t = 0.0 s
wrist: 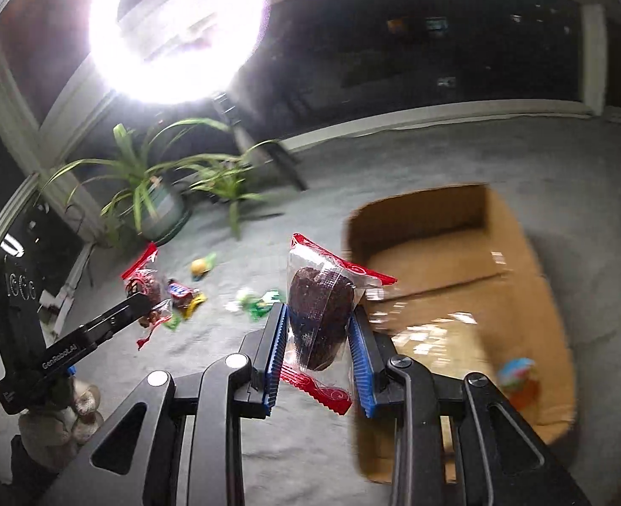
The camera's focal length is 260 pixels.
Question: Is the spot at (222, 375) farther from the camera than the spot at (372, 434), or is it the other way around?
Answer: the spot at (372, 434)

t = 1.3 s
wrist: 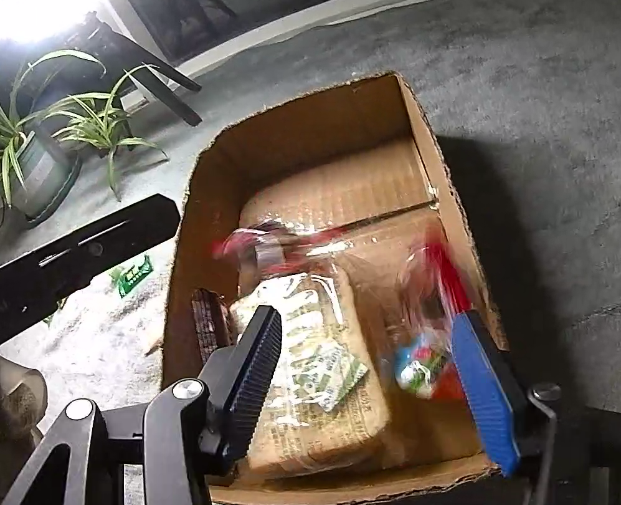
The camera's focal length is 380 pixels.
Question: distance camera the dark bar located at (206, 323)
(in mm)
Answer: 214 mm

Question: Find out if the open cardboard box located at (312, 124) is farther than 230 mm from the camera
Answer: yes

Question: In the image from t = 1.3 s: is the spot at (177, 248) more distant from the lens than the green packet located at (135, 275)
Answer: no

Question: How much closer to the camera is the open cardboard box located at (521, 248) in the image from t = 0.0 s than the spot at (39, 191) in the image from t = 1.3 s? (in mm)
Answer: 314 mm

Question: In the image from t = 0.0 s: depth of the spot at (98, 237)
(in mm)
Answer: 722 mm

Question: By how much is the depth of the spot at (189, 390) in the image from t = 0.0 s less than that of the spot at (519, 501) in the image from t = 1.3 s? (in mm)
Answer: 78 mm

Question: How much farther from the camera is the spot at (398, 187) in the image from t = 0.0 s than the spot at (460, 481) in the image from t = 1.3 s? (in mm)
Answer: 245 mm

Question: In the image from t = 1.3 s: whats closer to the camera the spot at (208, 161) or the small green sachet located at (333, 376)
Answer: the small green sachet located at (333, 376)

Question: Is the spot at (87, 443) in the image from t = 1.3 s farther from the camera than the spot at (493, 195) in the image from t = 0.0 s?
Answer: no

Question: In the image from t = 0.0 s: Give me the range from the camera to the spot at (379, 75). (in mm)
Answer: 407 mm

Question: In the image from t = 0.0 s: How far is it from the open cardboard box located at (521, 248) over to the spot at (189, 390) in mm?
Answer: 266 mm

